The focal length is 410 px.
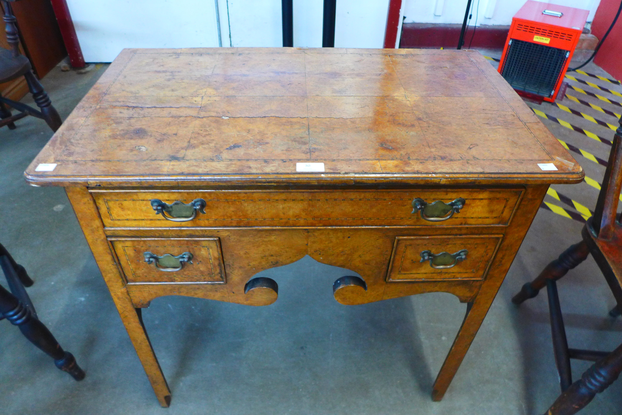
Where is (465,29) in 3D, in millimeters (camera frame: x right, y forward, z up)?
(1738, 4562, 1997)

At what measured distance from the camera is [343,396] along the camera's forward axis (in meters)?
1.74

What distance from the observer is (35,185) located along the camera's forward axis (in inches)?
40.1

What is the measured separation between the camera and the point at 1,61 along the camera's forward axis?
2.36m

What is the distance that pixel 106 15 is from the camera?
3873mm

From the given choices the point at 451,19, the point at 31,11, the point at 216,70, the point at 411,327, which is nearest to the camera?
the point at 216,70

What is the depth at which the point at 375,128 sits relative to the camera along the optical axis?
4.21ft

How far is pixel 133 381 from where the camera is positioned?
177 centimetres

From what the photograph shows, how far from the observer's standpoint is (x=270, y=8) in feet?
12.6

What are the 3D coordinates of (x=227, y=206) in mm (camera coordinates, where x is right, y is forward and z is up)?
(-236, 1146, 3)

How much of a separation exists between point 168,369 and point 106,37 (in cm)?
357

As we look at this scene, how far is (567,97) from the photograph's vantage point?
13.0ft

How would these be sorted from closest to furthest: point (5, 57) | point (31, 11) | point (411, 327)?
point (411, 327), point (5, 57), point (31, 11)

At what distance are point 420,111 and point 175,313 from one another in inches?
60.2

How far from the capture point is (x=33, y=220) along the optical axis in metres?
2.49

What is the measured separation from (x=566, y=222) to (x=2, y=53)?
12.1 ft

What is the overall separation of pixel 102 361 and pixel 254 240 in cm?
114

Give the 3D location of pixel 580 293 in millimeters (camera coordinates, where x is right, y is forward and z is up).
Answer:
(1465, 2209, -467)

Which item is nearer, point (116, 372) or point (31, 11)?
point (116, 372)

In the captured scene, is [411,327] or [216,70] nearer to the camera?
[216,70]

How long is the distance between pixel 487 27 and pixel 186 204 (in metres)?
4.81

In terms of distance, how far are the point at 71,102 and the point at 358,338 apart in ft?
10.6

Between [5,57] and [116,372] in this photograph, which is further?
[5,57]
